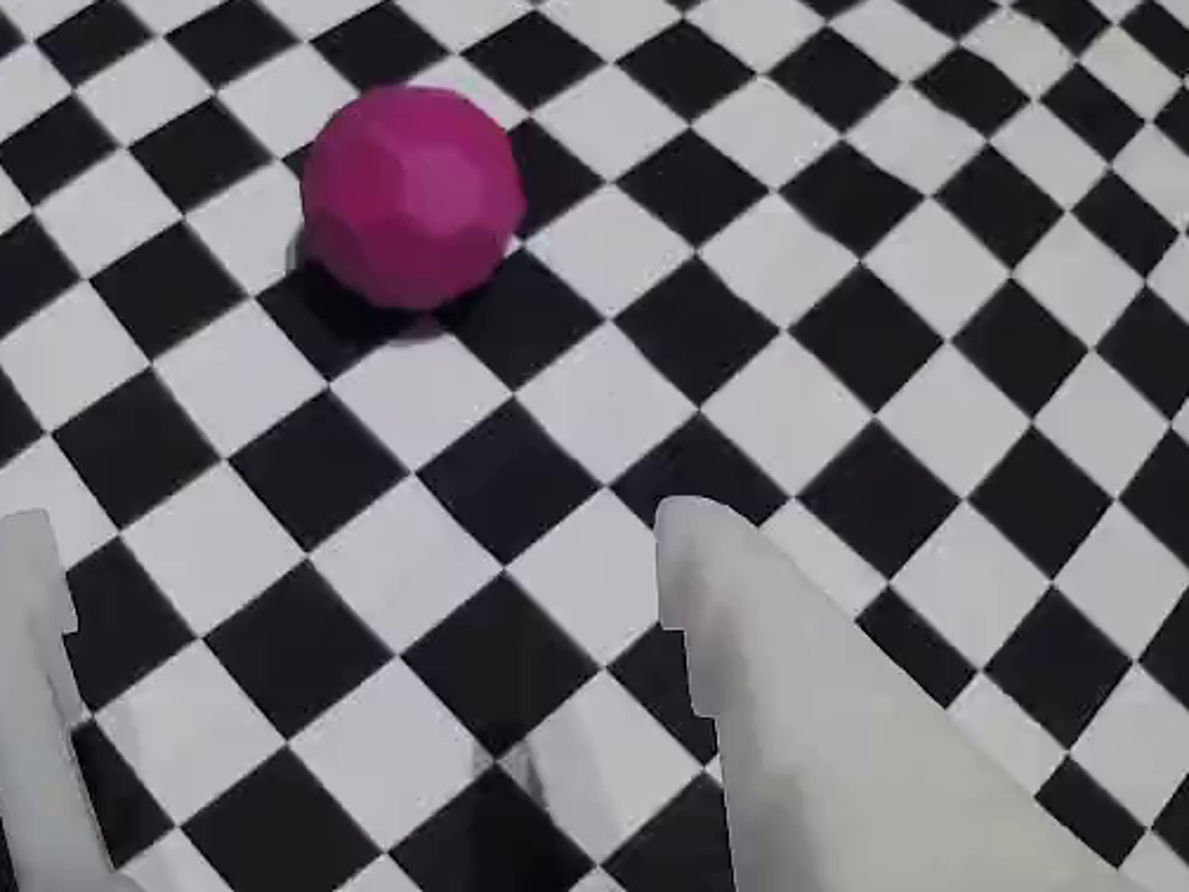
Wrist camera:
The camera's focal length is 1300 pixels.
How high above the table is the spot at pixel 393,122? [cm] 3.1 cm
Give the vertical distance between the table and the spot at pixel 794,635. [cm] 8.2 cm
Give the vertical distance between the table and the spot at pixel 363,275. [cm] 1.6 cm
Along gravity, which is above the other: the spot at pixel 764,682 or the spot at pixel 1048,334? The spot at pixel 764,682
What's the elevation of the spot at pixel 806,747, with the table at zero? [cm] 8.9 cm
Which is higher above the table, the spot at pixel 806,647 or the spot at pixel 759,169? The spot at pixel 806,647
